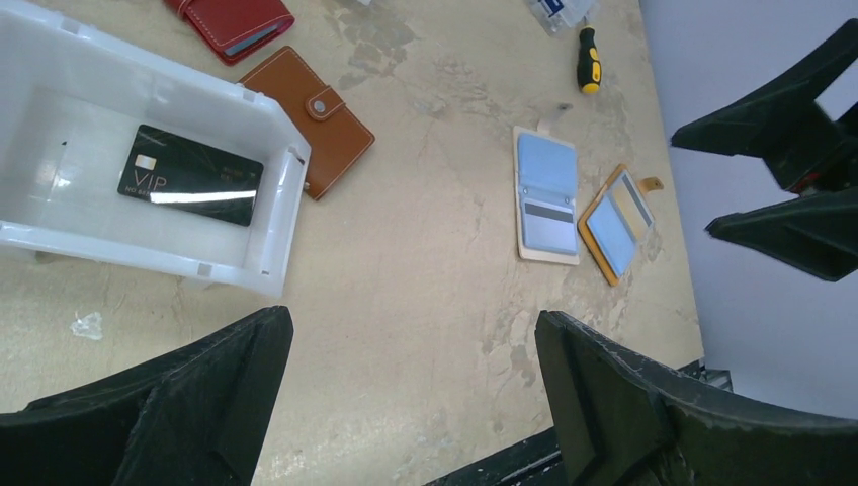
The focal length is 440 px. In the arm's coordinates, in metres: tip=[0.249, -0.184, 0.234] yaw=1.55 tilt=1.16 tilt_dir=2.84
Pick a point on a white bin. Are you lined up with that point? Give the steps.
White bin: at (87, 86)
Spot straight below the gripper: (262, 334)
Error right in the picture ≈ -0.125 m
Error up in the picture ≈ 0.143 m
Picture right, in the arm's axes = (cos(yaw), sin(yaw)) = (cos(1.55), sin(1.55)) = (0.021, 1.000)
Picture up, in the arm's axes = (-sin(yaw), cos(yaw)) = (-1.000, 0.021)
Move = error right × picture right + error up × picture up = -0.125 × (0.021, 1.000) + 0.143 × (-1.000, 0.021) = (-0.146, -0.122) m
Target = tip + move = (0.249, -0.184) + (-0.146, -0.122) = (0.103, -0.306) m
Distance to move = √((-0.146)² + (-0.122)²) = 0.190 m
Lined up (within 0.02 m)? 0.190 ≥ 0.02, so no
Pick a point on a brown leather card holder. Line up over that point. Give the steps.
Brown leather card holder: at (281, 78)
Spot straight below the gripper: (262, 334)
Error right in the picture ≈ -0.011 m, after correcting for the viewing angle (in raw pixels, the point is right of the landing spot)
Error up in the picture ≈ 0.196 m
Picture right, in the arm's axes = (cos(yaw), sin(yaw)) = (cos(1.55), sin(1.55)) = (0.021, 1.000)
Picture up, in the arm's axes = (-sin(yaw), cos(yaw)) = (-1.000, 0.021)
Move = error right × picture right + error up × picture up = -0.011 × (0.021, 1.000) + 0.196 × (-1.000, 0.021) = (-0.196, -0.007) m
Target = tip + move = (0.249, -0.184) + (-0.196, -0.007) = (0.053, -0.191) m
Distance to move = √((-0.196)² + (-0.007)²) = 0.196 m
Lined up before moving (within 0.02 m)? 0.196 ≥ 0.02, so no
